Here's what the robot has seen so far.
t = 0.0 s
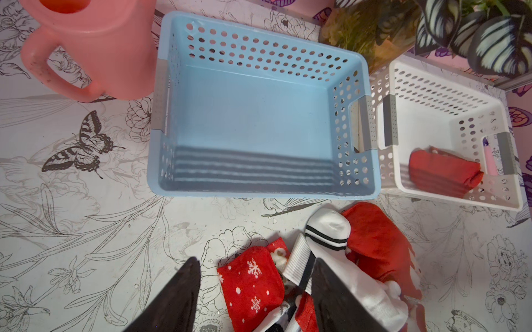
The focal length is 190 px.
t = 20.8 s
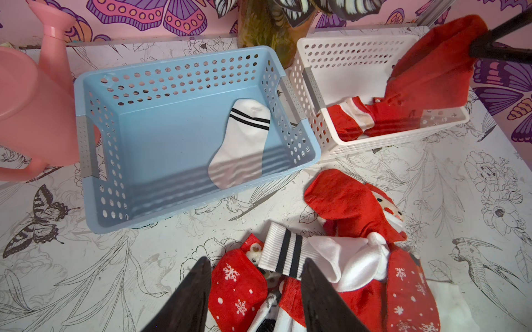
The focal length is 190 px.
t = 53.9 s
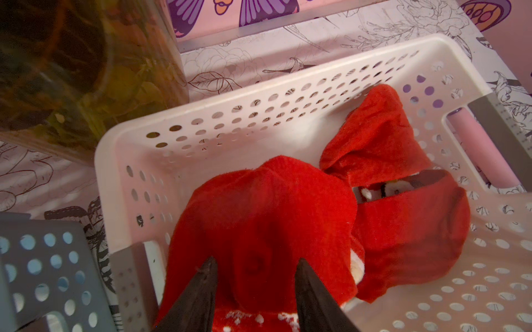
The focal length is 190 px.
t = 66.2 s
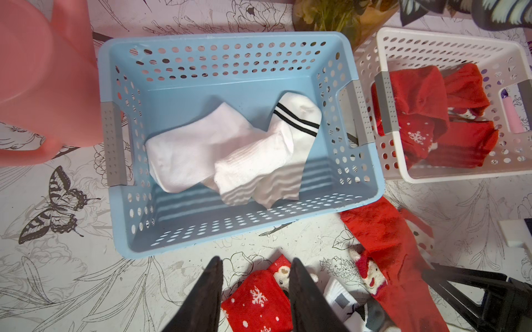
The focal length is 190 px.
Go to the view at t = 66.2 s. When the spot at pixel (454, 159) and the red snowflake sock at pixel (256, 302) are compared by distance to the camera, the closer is the red snowflake sock at pixel (256, 302).
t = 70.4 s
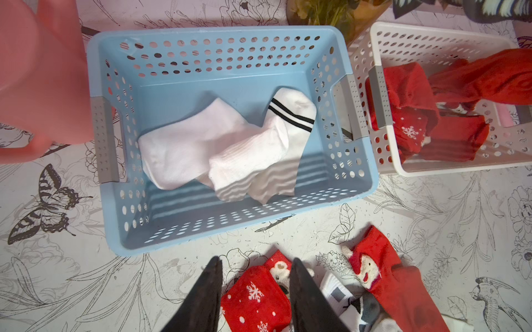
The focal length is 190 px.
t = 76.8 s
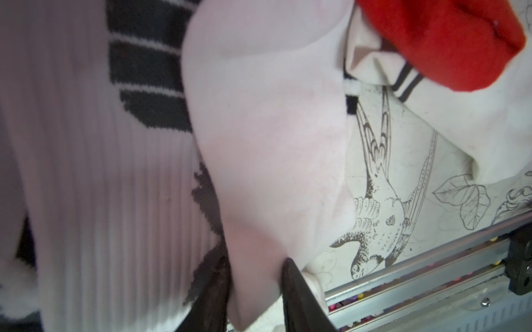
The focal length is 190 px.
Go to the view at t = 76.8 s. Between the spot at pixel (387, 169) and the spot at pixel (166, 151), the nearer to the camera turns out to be the spot at pixel (166, 151).
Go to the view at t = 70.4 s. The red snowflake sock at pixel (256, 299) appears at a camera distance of 23.7 cm.
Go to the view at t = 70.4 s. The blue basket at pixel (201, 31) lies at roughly 21.0 cm from the camera.
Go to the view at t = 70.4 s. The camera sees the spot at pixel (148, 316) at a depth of 23.2 cm.
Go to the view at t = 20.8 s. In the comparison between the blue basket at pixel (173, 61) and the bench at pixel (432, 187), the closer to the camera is the blue basket.
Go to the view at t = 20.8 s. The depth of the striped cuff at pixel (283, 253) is 26.3 cm.
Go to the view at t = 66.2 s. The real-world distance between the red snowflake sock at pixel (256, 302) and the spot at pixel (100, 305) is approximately 19.0 cm.
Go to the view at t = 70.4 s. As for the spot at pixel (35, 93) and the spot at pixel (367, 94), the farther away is the spot at pixel (367, 94).
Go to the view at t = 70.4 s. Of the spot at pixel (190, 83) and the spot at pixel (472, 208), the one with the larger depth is the spot at pixel (472, 208).
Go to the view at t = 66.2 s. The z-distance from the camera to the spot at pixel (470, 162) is 33.5 cm.
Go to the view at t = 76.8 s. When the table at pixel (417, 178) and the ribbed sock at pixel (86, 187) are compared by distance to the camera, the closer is the ribbed sock.
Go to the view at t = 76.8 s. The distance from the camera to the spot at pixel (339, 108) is 9.9 cm.
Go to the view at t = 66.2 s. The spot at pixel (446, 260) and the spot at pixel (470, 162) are 17.0 cm apart.
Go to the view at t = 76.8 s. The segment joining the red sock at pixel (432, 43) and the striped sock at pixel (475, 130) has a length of 8.8 cm.
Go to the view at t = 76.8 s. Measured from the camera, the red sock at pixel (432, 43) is 8.7 cm away.
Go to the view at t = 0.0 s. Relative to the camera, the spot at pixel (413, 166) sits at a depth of 38.8 cm.
